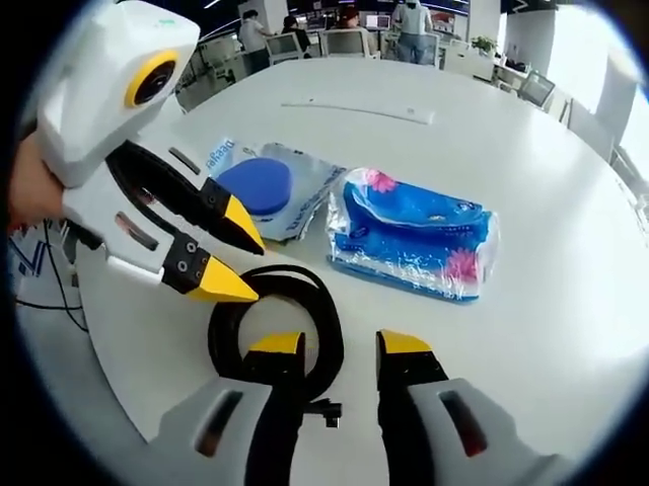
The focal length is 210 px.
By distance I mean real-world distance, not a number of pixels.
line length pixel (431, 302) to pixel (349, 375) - 8.3 centimeters
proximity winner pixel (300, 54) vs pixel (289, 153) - pixel (289, 153)
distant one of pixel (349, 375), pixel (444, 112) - pixel (444, 112)
